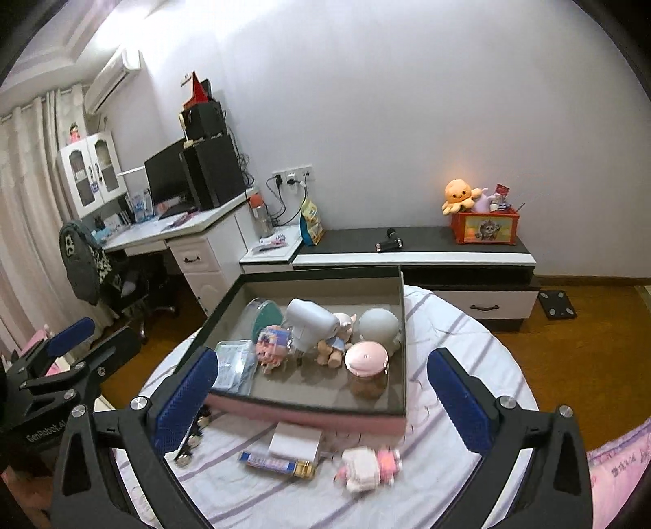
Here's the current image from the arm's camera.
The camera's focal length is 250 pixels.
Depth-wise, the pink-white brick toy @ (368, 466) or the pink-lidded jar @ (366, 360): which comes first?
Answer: the pink-white brick toy
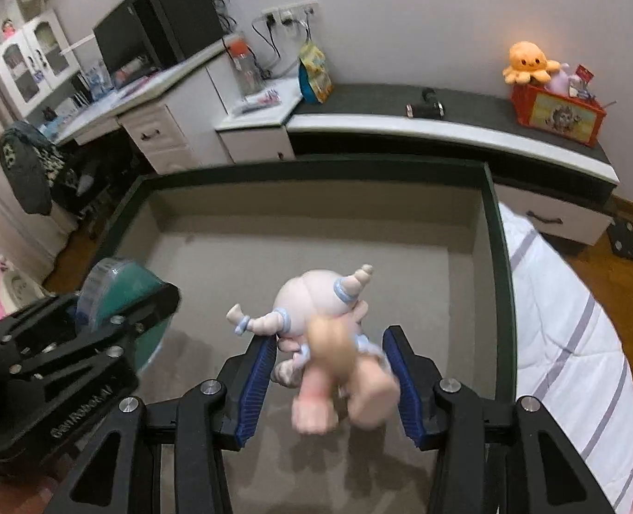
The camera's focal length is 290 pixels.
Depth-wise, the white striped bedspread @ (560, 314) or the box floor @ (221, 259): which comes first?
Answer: the white striped bedspread
